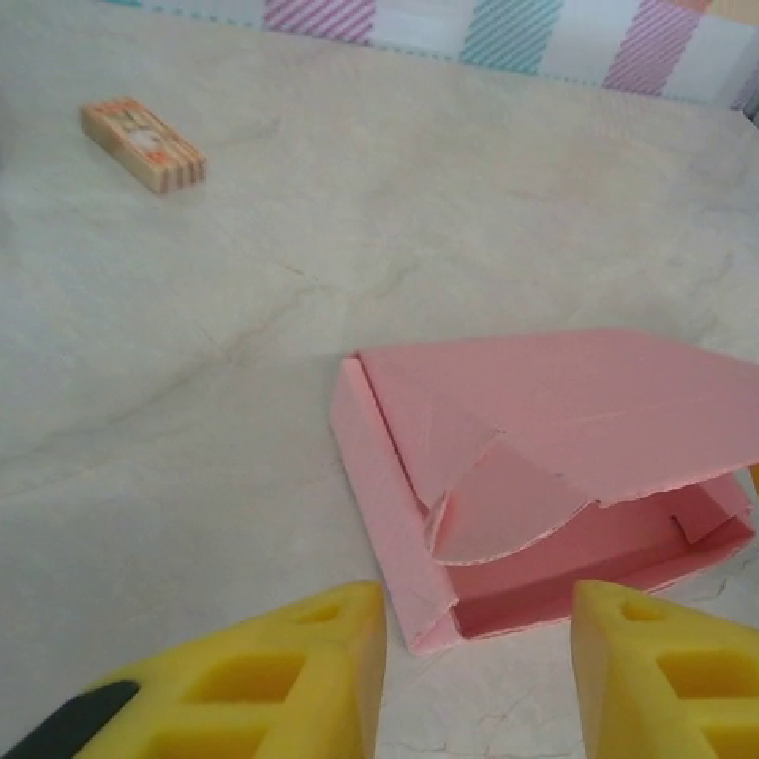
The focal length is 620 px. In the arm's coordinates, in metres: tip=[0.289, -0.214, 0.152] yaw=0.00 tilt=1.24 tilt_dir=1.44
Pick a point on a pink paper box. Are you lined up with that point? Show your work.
Pink paper box: at (522, 467)
Spot straight below the gripper: below the picture
Error right in the picture ≈ 0.018 m
Error up in the picture ≈ 0.045 m
Picture right, in the arm's axes = (cos(yaw), sin(yaw)) = (cos(0.00), sin(0.00)) = (1.000, 0.000)
Picture up, in the arm's axes = (-sin(yaw), cos(yaw)) = (0.000, 1.000)
Move = error right * picture right + error up * picture up = 0.018 * (1.000, 0.000) + 0.045 * (0.000, 1.000) = (0.018, 0.045) m
Goal = tip + move = (0.289, -0.214) + (0.018, 0.045) = (0.307, -0.169) m
Distance to move = sqrt(0.018^2 + 0.045^2) = 0.048 m
Lined up (within 0.02 m)? 0.048 >= 0.02, so no
